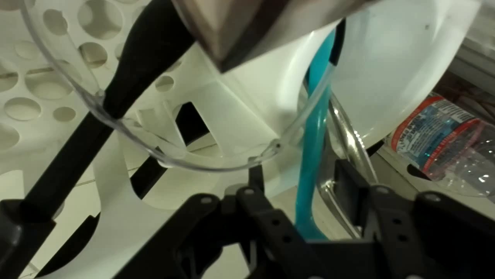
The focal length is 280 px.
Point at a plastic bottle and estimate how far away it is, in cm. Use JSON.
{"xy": [442, 138], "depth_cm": 24.2}
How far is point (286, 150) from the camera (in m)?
0.165
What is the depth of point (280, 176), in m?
0.173
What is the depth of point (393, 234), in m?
0.090
